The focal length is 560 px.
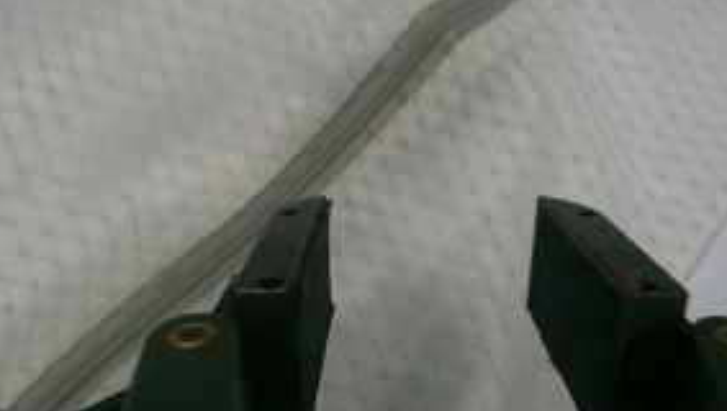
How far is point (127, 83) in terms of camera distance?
0.499 feet

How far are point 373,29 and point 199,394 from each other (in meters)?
0.12

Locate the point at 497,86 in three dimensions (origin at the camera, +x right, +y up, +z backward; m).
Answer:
(0.037, 0.033, -0.154)

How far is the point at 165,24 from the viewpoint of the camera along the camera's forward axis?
6.26 inches

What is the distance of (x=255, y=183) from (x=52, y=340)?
0.06 m

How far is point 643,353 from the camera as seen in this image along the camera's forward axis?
0.231 feet

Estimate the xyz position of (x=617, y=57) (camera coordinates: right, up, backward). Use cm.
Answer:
(7.5, 4.3, -16.2)

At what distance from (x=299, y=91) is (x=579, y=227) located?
9.2 cm

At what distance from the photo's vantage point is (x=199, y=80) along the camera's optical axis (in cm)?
15.4

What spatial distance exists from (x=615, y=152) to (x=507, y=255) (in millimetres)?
43

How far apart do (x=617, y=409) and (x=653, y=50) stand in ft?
0.42

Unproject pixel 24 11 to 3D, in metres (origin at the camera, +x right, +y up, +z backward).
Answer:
(-0.096, 0.055, -0.160)

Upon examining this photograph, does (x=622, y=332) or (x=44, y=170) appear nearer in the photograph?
(x=622, y=332)

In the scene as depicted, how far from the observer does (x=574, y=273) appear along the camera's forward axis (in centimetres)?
8.3

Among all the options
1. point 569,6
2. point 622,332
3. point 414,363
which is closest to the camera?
point 622,332

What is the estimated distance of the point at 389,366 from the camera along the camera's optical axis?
5.04 inches

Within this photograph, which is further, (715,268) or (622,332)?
(715,268)

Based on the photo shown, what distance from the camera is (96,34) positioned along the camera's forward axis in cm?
15.7

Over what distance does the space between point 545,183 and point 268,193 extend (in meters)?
0.07

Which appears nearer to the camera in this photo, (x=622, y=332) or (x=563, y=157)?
(x=622, y=332)

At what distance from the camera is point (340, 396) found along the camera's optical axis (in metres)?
0.12

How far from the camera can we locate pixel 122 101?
150mm

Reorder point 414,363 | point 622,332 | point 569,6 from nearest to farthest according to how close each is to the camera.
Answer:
point 622,332 → point 414,363 → point 569,6
